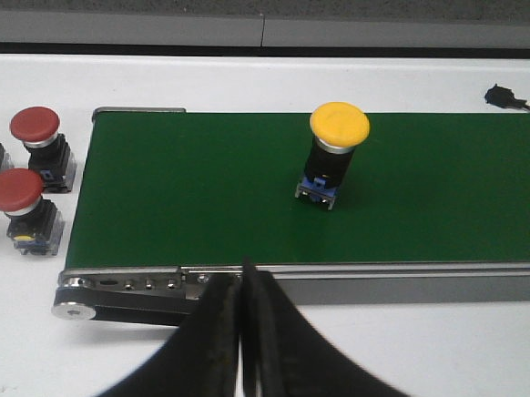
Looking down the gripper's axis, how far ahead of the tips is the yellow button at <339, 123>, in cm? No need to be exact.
19 cm.
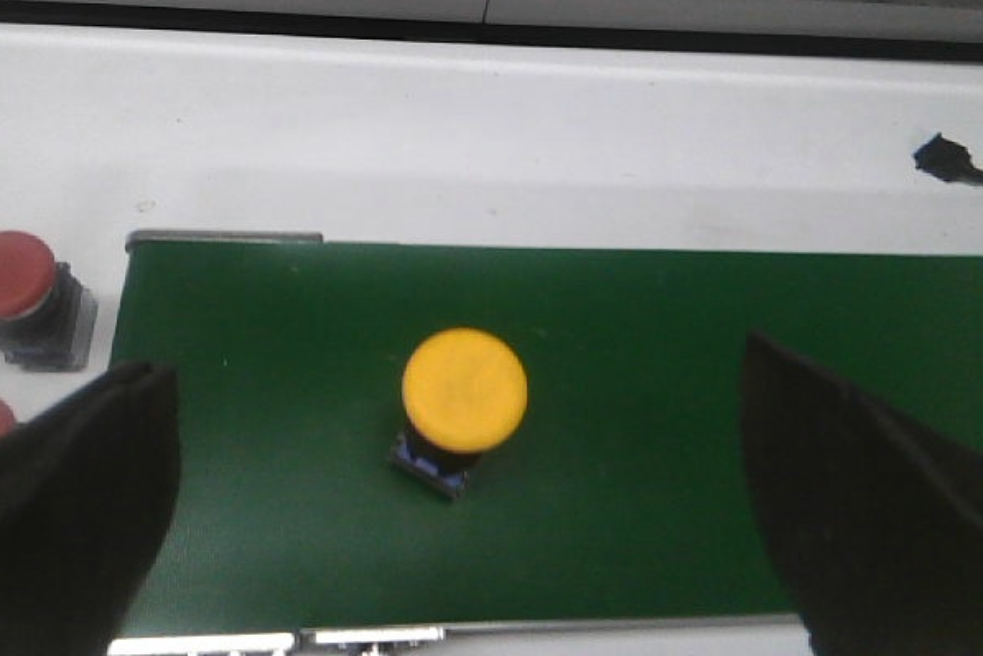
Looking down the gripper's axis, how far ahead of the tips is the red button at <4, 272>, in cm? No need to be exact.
20 cm.
